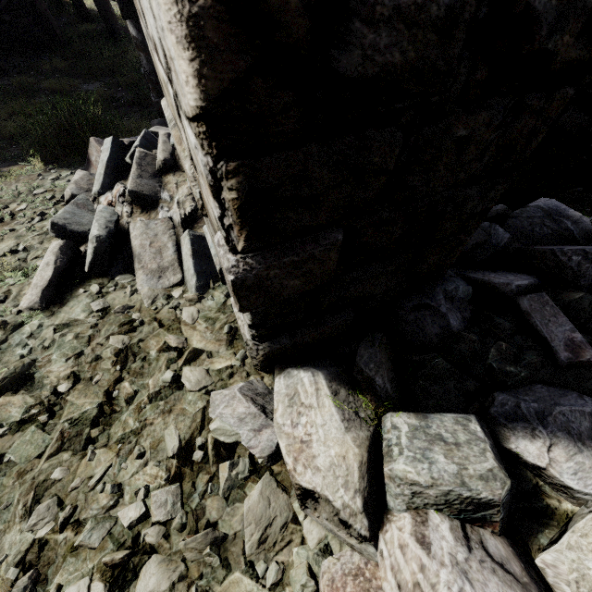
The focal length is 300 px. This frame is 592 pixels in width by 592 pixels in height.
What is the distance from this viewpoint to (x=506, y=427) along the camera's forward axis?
1317 millimetres

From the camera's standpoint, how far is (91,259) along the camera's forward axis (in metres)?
2.58

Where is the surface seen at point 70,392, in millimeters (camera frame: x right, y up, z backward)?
(-1433, -615, -1883)

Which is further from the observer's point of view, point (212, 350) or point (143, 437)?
point (212, 350)

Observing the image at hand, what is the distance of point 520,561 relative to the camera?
3.55 feet

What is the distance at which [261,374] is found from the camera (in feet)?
6.51

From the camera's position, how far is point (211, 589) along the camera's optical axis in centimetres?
126

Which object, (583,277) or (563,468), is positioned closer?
(563,468)

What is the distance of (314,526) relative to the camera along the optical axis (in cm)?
140

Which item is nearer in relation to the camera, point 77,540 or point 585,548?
point 585,548

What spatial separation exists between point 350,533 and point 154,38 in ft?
6.29

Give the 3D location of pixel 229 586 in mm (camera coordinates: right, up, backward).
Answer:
(-284, -1248, -1270)

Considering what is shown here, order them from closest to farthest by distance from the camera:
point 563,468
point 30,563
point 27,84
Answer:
point 563,468 → point 30,563 → point 27,84

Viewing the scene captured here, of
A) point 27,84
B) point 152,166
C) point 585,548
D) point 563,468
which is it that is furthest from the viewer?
point 27,84

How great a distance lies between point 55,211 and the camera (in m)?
3.50

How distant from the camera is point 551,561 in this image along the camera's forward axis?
105 cm

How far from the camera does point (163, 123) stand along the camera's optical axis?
14.8 ft

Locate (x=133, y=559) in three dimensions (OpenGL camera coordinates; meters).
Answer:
(-0.73, -1.18, -1.33)

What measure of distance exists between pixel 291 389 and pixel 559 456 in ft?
3.74

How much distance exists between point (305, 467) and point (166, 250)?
7.06 ft

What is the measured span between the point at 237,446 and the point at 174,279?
1.53 meters

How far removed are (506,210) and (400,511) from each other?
8.46ft

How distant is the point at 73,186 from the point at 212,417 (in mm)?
3342
